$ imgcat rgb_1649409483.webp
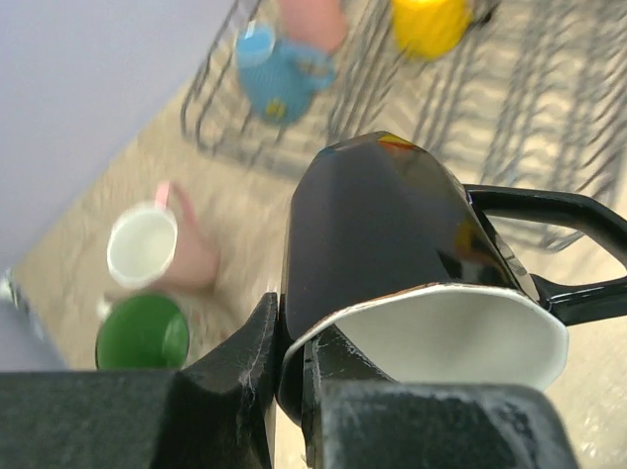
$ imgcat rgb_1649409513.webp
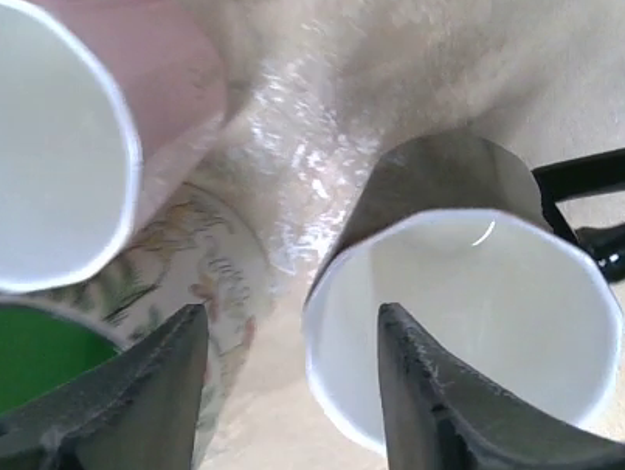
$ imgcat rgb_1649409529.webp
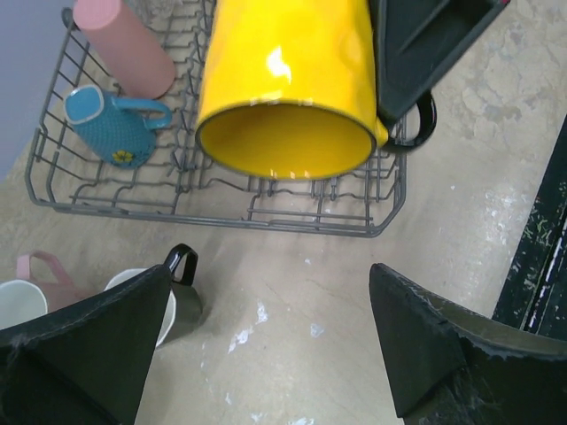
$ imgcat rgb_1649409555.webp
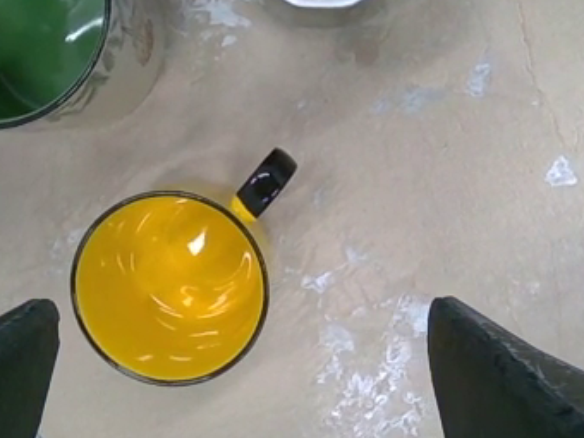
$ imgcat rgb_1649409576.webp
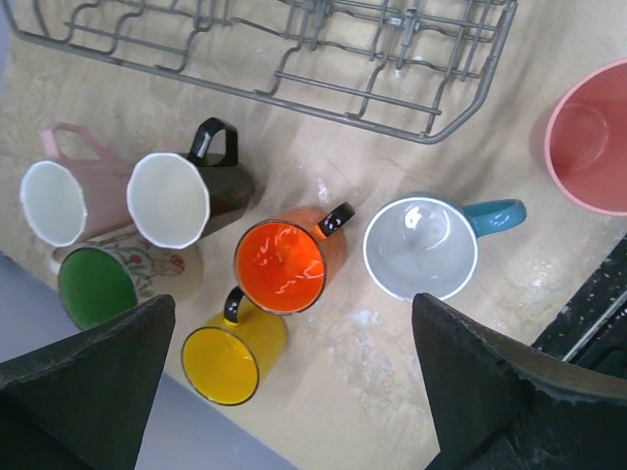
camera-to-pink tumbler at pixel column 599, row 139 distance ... 329 mm
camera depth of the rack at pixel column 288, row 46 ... 393 mm
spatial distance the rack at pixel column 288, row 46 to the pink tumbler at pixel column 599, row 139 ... 288 mm
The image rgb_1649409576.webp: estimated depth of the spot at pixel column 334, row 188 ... 411 mm
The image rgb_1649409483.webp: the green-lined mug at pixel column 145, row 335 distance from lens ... 430 mm
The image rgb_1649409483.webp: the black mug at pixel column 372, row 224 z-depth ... 116 mm
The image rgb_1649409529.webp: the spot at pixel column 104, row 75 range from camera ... 548 mm
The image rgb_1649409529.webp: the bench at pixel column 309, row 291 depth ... 433 mm
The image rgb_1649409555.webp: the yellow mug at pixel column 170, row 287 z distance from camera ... 377 mm
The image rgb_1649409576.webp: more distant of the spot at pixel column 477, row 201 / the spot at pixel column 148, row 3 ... the spot at pixel column 148, row 3
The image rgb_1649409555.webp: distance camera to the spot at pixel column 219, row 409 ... 393 mm
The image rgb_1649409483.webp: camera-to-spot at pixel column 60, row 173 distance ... 549 mm
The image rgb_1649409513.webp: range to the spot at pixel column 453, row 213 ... 145 mm
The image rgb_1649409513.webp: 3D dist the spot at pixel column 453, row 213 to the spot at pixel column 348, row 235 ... 31 mm
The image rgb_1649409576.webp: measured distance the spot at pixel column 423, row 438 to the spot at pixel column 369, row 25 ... 433 mm
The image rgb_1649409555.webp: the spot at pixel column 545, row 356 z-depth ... 109 mm
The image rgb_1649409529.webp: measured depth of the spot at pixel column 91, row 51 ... 556 mm
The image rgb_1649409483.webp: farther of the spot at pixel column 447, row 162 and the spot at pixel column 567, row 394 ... the spot at pixel column 447, row 162
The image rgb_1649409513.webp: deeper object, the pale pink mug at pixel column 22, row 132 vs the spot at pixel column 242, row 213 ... the spot at pixel column 242, row 213
